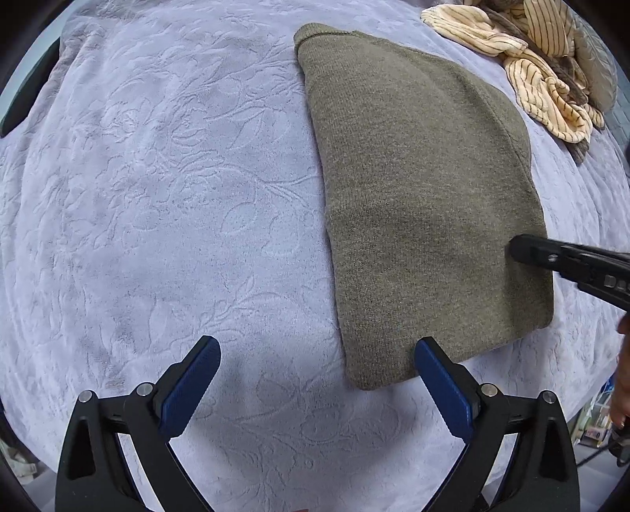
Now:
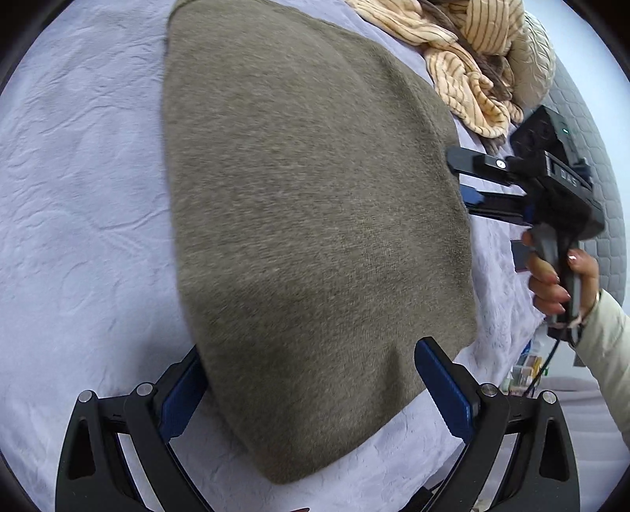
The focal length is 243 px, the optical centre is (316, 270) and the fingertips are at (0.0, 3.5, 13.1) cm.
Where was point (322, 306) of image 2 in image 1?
[421, 232]
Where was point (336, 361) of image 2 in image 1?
[428, 282]
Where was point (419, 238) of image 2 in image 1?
[497, 211]
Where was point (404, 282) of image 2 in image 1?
[486, 241]
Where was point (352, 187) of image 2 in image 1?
[441, 163]
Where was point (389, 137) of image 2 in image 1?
[469, 135]
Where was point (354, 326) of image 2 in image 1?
[444, 259]
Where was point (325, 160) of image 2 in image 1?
[421, 144]
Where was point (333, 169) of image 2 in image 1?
[426, 150]
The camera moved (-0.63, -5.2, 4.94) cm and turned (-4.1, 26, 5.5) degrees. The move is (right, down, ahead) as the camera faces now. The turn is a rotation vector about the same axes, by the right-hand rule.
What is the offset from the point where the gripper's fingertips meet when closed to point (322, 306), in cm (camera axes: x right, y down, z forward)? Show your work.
Same point in image 1: (421, 232)
Lens distortion: small
Corrected for the turn = (421, 232) rotated by (4.1, -26, -5.5) degrees = (301, 213)
Parallax in y = 213 - 306 = -93 px
Pixels from centre = 213 - 270 = -57 px
Depth = (focal length · move down - pixels from centre · move ahead) / parallax = (243 · (-5.2) - (-57) · 4.94) / (-93) = (-1263.6 - (-281.58)) / (-93) = -982.02 / (-93) = 10.6 cm
Right of the camera = (x - centre x) · depth / focal length = (322 - 316) · 10.6 / 243 = 0.3 cm
Down from the camera = (y - centre y) · depth / focal length = (306 - 270) · 10.6 / 243 = 1.6 cm
Offset = (right, down, depth) - fingertips = (0.3, 1.6, 10.6) - (0.0, 3.5, 13.1) = (0.3, -1.9, -2.5) cm
Between the fingers? no
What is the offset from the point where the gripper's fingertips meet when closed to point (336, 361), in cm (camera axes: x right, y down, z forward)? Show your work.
Same point in image 1: (428, 282)
Lens distortion: small
Corrected for the turn = (428, 282) rotated by (4.1, -26, -5.5) degrees = (311, 259)
Parallax in y = 259 - 361 = -102 px
Pixels from centre = 259 - 270 = -11 px
Depth = (focal length · move down - pixels from centre · move ahead) / parallax = (243 · (-5.2) - (-11) · 4.94) / (-102) = (-1263.6 - (-54.34)) / (-102) = -1209.26 / (-102) = 11.9 cm
Right of the camera ≈ 1.0 cm
Down from the camera ≈ 4.7 cm
Offset = (right, down, depth) - fingertips = (1.0, 4.7, 11.9) - (0.0, 3.5, 13.1) = (1.0, 1.2, -1.2) cm
Between the fingers? yes
